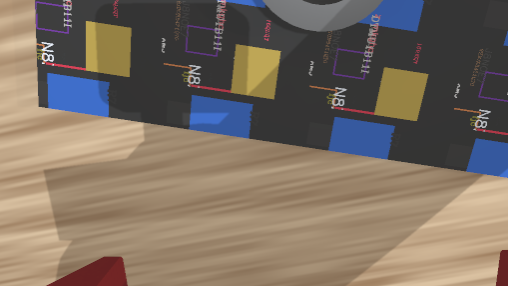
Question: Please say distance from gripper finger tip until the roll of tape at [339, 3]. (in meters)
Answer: approx 0.107 m

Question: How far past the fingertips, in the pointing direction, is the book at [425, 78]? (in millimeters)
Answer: 118 mm from the fingertips.

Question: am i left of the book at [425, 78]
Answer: yes

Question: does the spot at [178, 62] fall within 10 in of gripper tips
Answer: yes

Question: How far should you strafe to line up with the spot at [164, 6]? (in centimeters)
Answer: From here, 5.5 cm to the left.

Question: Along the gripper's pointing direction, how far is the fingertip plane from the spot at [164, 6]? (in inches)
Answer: Roughly 4.8 in ahead of the tips.

